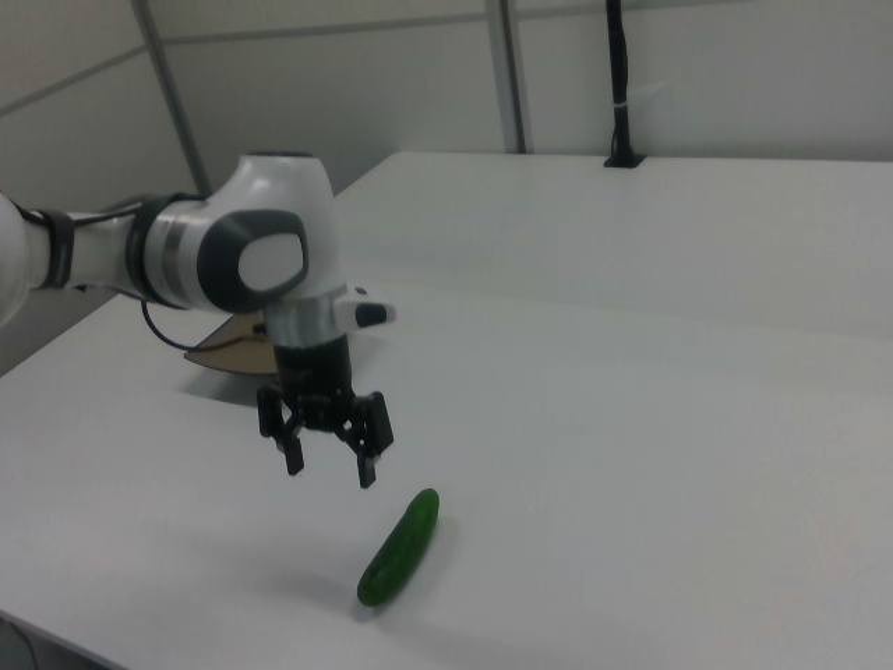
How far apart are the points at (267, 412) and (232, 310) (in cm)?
20.4
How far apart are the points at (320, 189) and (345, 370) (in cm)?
18.4
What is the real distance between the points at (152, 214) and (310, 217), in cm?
13.8
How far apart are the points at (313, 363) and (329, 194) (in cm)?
16.3
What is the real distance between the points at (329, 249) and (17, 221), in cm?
29.6
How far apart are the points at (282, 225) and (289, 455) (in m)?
0.29
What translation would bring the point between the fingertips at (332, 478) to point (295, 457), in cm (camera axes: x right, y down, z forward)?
-4.2, -2.1, 0.9
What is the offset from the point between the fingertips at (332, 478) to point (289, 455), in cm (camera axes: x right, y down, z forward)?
-4.7, -2.4, 0.1
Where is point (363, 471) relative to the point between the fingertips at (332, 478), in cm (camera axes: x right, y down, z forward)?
3.7, -1.4, -3.8
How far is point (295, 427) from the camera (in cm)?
88.5
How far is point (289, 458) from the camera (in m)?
0.91
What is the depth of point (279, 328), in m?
0.81
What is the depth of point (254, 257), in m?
0.71
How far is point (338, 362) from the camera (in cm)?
83.9
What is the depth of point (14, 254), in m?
0.55
